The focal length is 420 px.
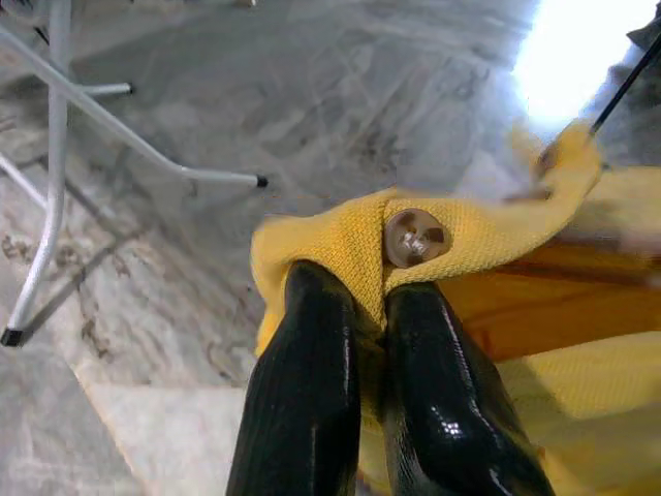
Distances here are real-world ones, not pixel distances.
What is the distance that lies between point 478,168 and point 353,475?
1.193 metres

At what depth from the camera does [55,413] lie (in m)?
0.697

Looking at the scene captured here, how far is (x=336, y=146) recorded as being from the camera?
1154 millimetres

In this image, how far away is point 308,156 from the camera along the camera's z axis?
111.8 cm

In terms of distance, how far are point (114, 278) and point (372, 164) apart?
675mm

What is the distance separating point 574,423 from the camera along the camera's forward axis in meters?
0.093

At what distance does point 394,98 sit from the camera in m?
1.321

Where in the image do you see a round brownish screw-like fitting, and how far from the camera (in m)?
[414, 237], 0.082 m

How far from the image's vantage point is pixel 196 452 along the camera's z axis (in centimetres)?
68.2

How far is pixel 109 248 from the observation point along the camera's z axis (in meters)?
0.892

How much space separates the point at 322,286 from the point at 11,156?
1.253 meters

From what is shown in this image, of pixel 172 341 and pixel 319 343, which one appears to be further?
pixel 172 341

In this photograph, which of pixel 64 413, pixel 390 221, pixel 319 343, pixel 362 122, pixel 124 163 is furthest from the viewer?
pixel 362 122

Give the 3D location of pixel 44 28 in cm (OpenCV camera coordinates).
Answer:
(-43.4, -32.6, 62.7)

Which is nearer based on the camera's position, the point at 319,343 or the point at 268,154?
the point at 319,343

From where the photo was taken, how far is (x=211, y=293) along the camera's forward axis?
0.852m

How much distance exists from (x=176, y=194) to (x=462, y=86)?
3.268ft

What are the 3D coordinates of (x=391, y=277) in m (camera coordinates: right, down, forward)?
(0.011, 0.006, 0.081)
